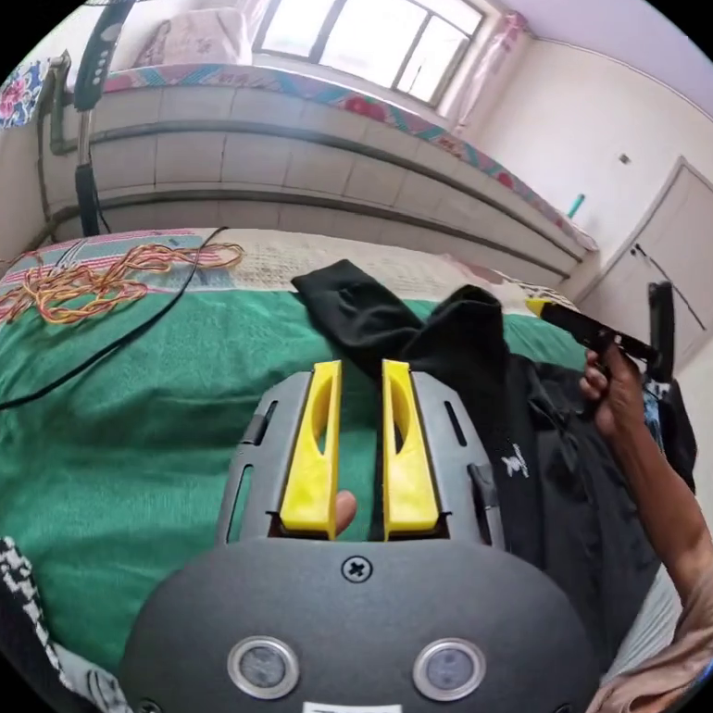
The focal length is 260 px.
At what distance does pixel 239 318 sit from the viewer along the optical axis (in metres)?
0.323

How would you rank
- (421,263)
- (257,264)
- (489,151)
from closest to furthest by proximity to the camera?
(257,264) → (421,263) → (489,151)

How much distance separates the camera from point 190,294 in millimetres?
331

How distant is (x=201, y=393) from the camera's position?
245 mm

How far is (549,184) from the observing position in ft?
6.391

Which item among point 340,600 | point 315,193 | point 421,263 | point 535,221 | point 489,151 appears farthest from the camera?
point 489,151

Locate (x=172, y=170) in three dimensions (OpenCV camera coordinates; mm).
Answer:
(-665, -676, 666)

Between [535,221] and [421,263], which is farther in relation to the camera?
[535,221]

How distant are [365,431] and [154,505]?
24.3 cm

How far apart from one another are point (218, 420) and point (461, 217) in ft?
4.848

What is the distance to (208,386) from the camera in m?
0.251

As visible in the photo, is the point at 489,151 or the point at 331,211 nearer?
the point at 331,211

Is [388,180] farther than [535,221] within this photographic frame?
No

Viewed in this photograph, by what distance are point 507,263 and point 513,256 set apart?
6.5cm

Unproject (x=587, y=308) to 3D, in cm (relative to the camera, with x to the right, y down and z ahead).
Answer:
(233.2, -52.3, 199.1)

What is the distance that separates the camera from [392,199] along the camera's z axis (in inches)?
42.15

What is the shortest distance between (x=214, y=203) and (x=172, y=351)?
0.893 meters

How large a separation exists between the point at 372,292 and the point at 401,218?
38.69 inches

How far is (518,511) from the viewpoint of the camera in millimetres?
266

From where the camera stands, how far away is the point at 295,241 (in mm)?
533

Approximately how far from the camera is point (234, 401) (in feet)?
0.836

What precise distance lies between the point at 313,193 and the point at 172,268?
31.58 inches

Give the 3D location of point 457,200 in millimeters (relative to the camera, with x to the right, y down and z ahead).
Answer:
(510, -807, 1148)
